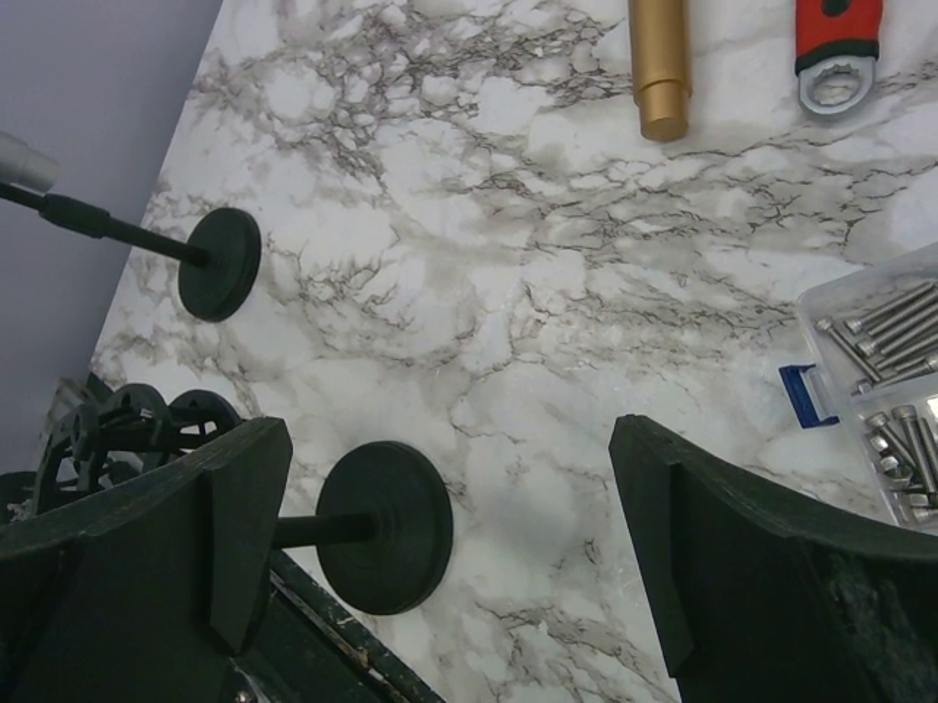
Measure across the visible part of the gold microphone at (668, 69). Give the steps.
Actual size ≈ 2.9 cm
Edges: (633, 71), (689, 68)
Size in pixels = √((689 - 633)² + (71 - 68)²) = 56 px
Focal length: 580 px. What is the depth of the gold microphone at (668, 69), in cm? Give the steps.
Distance = focal length × actual size / size in pixels = 580 × 2.9 / 56 = 30.0 cm
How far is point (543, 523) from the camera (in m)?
0.322
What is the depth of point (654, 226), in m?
0.317
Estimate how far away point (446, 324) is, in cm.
38.5
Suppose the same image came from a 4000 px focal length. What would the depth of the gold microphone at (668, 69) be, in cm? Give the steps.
Distance = focal length × actual size / size in pixels = 4000 × 2.9 / 56 = 207.1 cm
